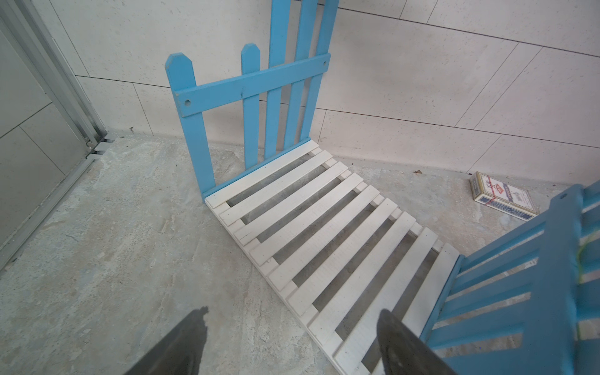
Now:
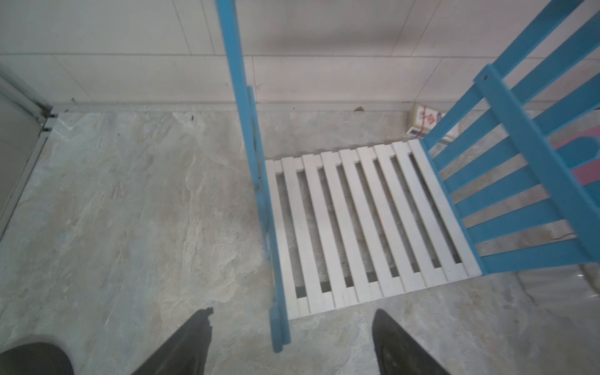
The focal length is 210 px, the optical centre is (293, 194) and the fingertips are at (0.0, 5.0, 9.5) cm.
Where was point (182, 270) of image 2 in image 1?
[242, 340]
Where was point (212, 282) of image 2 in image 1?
[283, 363]
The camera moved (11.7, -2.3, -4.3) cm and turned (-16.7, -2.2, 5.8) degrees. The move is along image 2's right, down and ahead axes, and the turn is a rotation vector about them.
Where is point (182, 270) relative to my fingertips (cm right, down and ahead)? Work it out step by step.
Match in image 1: (242, 340)
Lens distortion: small
With the camera's turn undone = (242, 340) rotated by (16.7, 2.2, -5.8) degrees = (267, 265)
Parallax in x = 267 - 182 = 85 px
Pixels from centre = 267 - 293 = -26 px
Depth = (focal length × move right - pixels from centre × move ahead) / parallax = (210 × 11.7 - (-26) × (-4.3)) / 85 = (2457 - 111.8) / 85 = 2345.2 / 85 = 27.6 cm
Right of the camera ≈ -14.5 cm
Down from the camera ≈ 9.4 cm
Offset = (right, down, depth) - fingertips = (-14.5, 9.4, 27.6) - (0.0, 5.0, 9.5) = (-14.5, 4.4, 18.1) cm
Between the fingers? no
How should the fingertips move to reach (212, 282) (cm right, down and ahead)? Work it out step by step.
Match in image 1: (283, 363)
Lens distortion: small
With the camera's turn undone = (283, 363) rotated by (16.7, 2.2, -5.8) degrees = (304, 279)
Parallax in x = 304 - 212 = 92 px
Pixels from centre = 304 - 293 = 11 px
Depth = (focal length × move right - pixels from centre × move ahead) / parallax = (210 × 11.7 - 11 × (-4.3)) / 92 = (2457 - (-47.3)) / 92 = 2504.3 / 92 = 27.2 cm
Right of the camera ≈ -10.4 cm
Down from the camera ≈ 10.7 cm
Offset = (right, down, depth) - fingertips = (-10.4, 10.7, 27.2) - (0.0, 5.0, 9.5) = (-10.4, 5.7, 17.7) cm
Between the fingers? no
